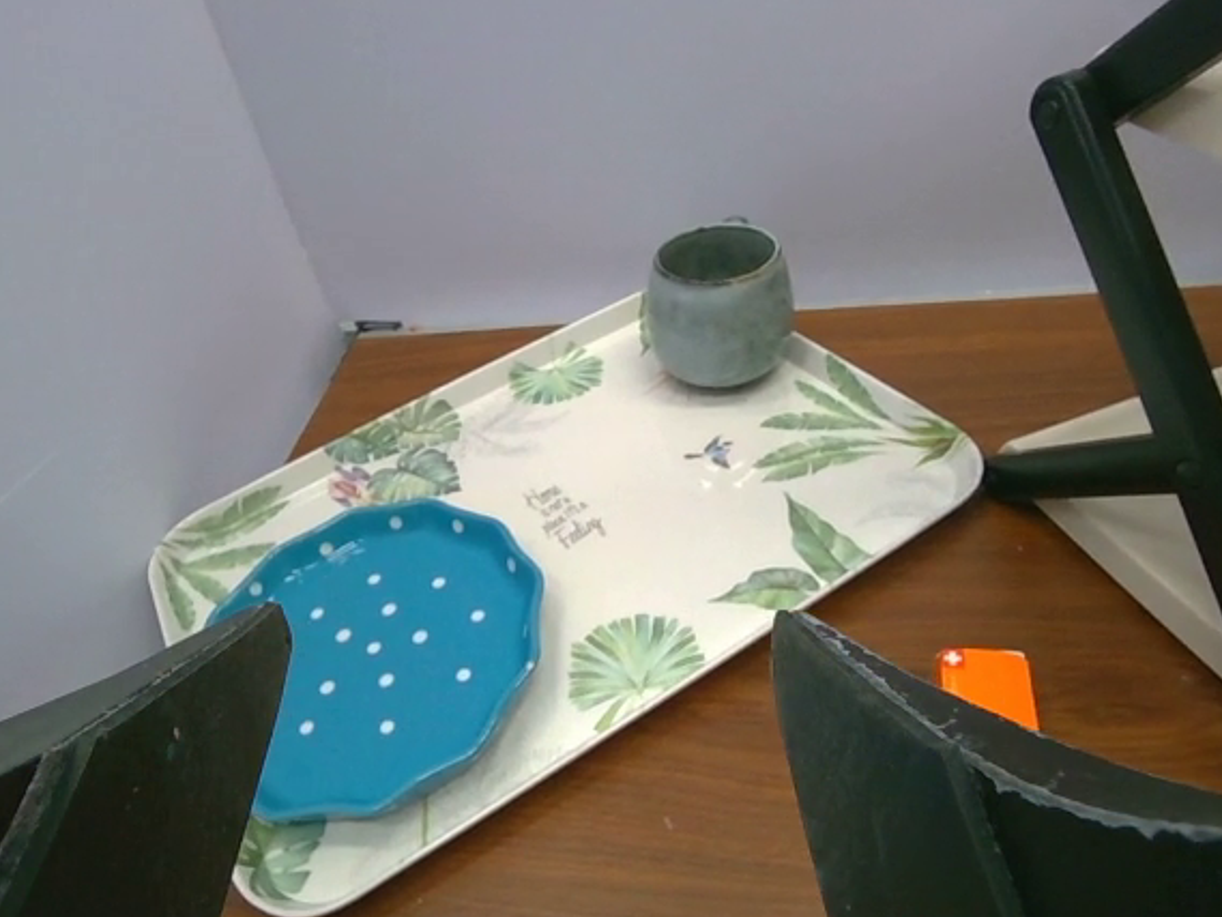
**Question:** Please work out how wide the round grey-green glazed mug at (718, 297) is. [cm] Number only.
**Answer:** 9.3

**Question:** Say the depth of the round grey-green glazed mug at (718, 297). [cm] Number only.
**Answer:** 50.6

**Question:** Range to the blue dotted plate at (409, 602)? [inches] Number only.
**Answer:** 18.2

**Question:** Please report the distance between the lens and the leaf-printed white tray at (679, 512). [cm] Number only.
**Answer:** 49.1

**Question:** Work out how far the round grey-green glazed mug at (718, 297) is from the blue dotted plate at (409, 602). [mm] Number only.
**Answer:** 256

